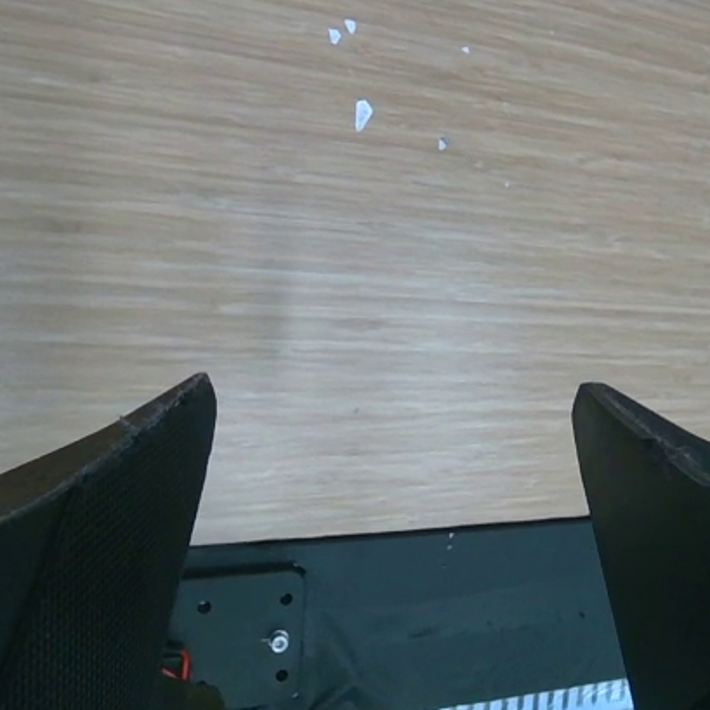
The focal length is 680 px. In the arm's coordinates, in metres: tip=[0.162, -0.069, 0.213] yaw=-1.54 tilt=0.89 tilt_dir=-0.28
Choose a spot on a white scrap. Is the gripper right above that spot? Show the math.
White scrap: at (365, 110)
Spot straight below the gripper: (258, 325)
Error right in the image ≈ 0.055 m
Error up in the image ≈ 0.111 m
Image right, in the arm's axes = (cos(yaw), sin(yaw)) = (cos(-1.54), sin(-1.54)) = (0.031, -1.000)
Image up, in the arm's axes = (-sin(yaw), cos(yaw)) = (1.000, 0.031)
Move = error right × image right + error up × image up = 0.055 × (0.031, -1.000) + 0.111 × (1.000, 0.031) = (0.113, -0.052) m
New position = tip + move = (0.162, -0.069) + (0.113, -0.052) = (0.275, -0.121) m
Distance to move = √(0.113² + (-0.052)²) = 0.124 m
Lined up (within 0.02 m)? 0.124 ≥ 0.02, so no
